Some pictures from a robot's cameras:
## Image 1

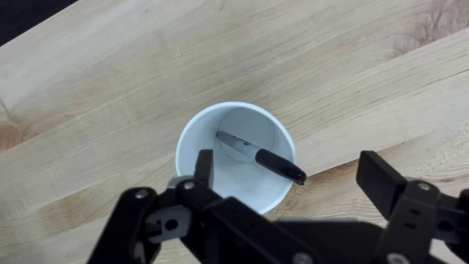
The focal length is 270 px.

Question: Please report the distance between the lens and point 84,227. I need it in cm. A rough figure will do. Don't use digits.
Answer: Thirty-five centimetres

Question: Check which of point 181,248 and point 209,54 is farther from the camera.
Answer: Point 181,248

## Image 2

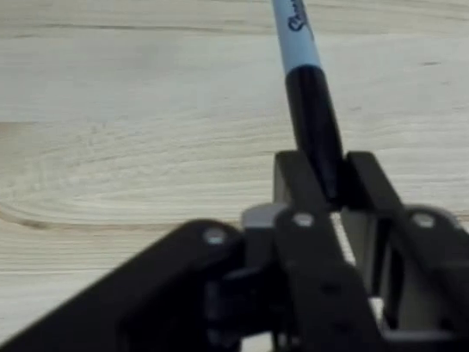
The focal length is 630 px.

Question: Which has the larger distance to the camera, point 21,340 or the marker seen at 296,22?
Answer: The marker seen at 296,22

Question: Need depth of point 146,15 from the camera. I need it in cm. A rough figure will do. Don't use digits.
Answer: Thirty-one centimetres

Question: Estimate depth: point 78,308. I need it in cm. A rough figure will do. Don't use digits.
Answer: Ten centimetres

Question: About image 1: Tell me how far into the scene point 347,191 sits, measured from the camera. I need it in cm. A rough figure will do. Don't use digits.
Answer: Thirty centimetres

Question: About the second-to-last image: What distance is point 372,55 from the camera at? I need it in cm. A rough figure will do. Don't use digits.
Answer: Twenty-seven centimetres

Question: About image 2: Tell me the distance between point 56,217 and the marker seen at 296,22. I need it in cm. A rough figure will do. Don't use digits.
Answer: Nineteen centimetres

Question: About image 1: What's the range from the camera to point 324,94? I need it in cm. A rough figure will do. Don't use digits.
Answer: Twenty-eight centimetres

